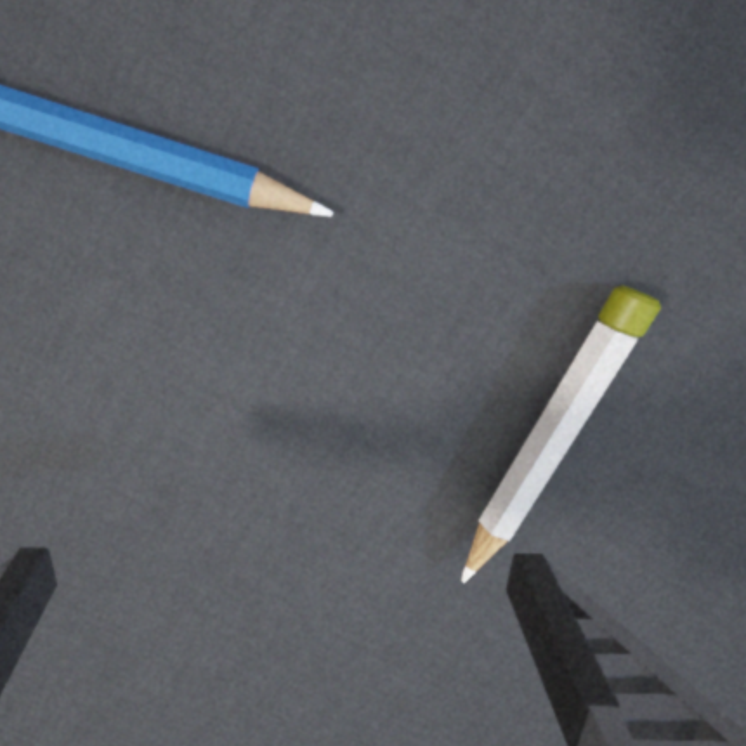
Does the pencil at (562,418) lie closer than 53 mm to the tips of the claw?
No.
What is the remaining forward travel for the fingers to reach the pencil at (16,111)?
About 51 mm.
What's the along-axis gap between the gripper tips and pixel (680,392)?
About 49 mm.
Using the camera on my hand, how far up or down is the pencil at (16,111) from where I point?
71 mm up.
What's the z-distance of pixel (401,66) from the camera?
About 116 mm.
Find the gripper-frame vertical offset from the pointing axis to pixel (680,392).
10 mm up.
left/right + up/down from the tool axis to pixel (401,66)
23 mm right and 79 mm up.
